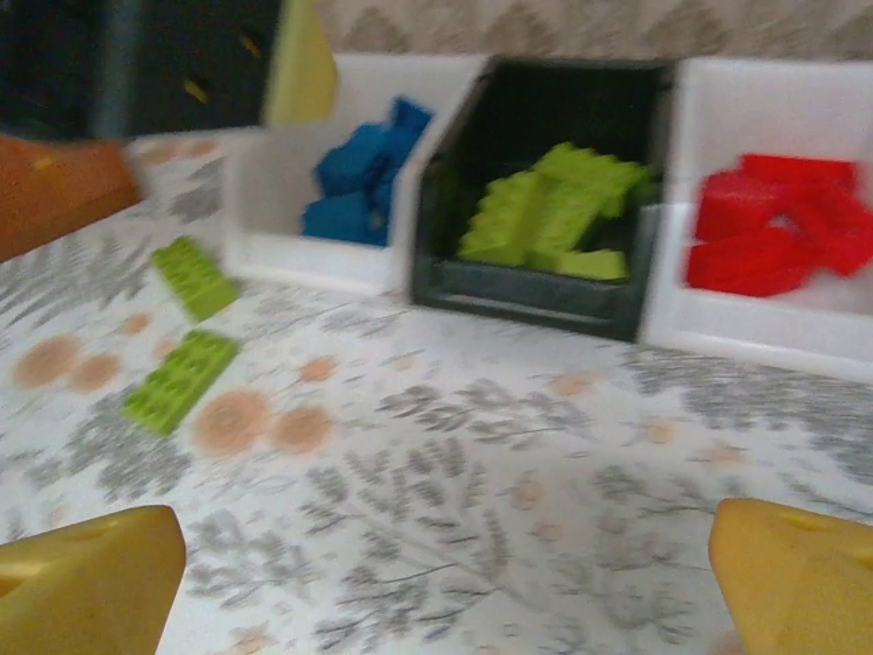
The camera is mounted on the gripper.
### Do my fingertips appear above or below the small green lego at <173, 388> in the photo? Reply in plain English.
In the photo, the fingertips are below the small green lego at <173, 388>.

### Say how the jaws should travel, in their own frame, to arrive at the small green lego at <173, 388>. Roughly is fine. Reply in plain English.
You'd move 6 inches to the left, 3 inches down and 7 inches forward.

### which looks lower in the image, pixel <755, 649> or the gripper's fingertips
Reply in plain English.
In the image, pixel <755, 649> appears lower than the gripper's fingertips.

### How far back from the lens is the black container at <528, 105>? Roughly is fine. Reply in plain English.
Roughly 14 inches from the viewpoint.

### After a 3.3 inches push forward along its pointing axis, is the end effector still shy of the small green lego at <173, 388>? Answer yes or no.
yes

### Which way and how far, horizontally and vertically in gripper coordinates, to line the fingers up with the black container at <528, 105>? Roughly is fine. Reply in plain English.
Aligning the claw with the black container at <528, 105> in the gripper frame takes 2 inches to the right and 2 inches up.

